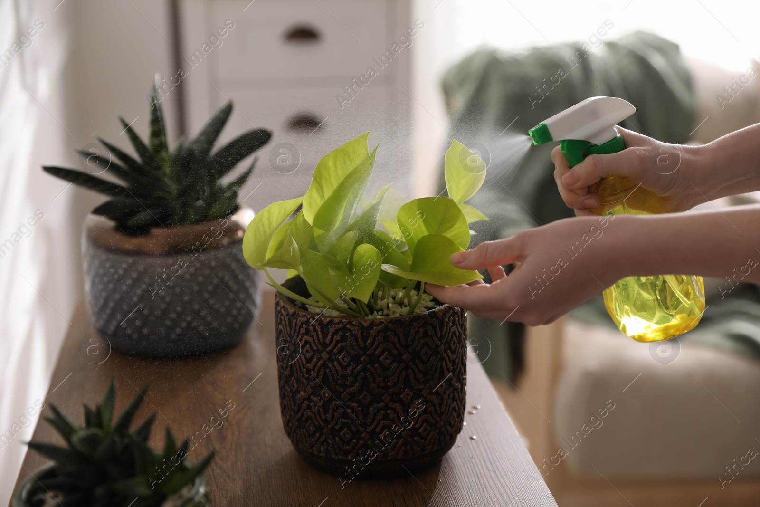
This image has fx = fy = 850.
### Given the spray bottle at pixel column 626, row 197 and the potted plant at pixel column 368, row 315, return the one farther from the camera.
the spray bottle

### Between the patterned ceramic pot at pixel column 371, row 388 and the grey textured pot at pixel column 170, row 286, what's the distance? Round it. Write numbers in words.
twenty-three centimetres

### What depth does the camera see the grey textured pot at pixel column 170, row 286 at? Round it. Write numbers in words.
seventy-seven centimetres

### How far into the scene is the green spray nozzle, counting from the camera? Round it. Write numbers in words.
seventy-one centimetres

